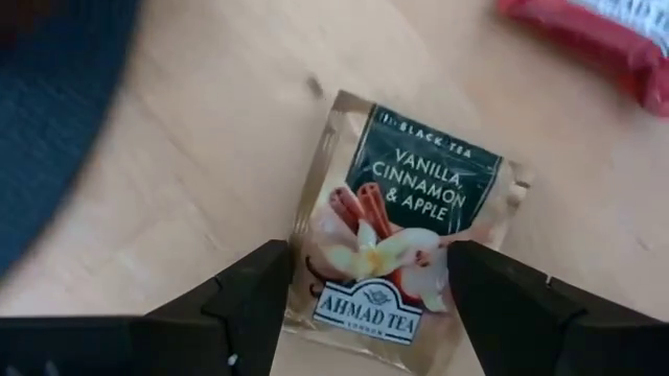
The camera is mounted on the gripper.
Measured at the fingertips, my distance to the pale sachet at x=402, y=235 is 1.4 cm.
